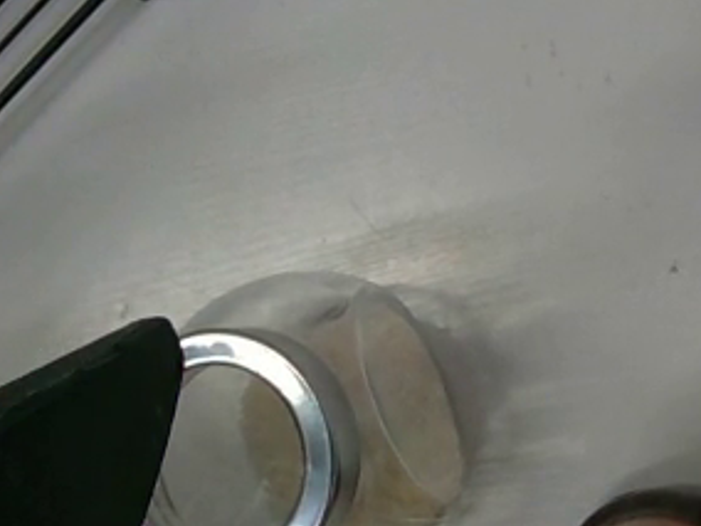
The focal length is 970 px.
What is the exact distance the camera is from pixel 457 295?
34.2 cm

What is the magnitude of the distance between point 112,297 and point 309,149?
9.8 cm

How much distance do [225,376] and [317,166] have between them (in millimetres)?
124

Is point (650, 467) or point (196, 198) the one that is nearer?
point (650, 467)

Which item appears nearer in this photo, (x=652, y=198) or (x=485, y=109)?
(x=652, y=198)

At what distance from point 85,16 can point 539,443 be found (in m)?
0.244

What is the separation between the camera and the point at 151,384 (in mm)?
146

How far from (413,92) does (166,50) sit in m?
0.104

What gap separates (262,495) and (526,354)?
4.59 inches

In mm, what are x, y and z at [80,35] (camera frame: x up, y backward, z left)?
(92, -405, 107)

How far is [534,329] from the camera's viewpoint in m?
0.332

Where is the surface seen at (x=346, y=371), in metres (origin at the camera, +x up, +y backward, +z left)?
(-0.031, -0.282, 0.000)

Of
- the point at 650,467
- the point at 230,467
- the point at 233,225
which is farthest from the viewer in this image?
the point at 233,225

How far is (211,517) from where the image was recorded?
10.26 inches

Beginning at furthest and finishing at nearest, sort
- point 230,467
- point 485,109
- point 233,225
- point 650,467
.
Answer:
point 233,225 > point 485,109 > point 650,467 > point 230,467

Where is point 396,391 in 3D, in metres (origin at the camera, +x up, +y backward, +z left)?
(-0.040, -0.307, -0.015)

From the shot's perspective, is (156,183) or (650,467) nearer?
(650,467)

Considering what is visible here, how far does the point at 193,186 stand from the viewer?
382mm

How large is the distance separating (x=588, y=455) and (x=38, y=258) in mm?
229

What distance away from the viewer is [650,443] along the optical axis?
0.315 metres

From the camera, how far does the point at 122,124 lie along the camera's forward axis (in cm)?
39.5

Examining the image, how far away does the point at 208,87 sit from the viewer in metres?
0.383

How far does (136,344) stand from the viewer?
0.141 m
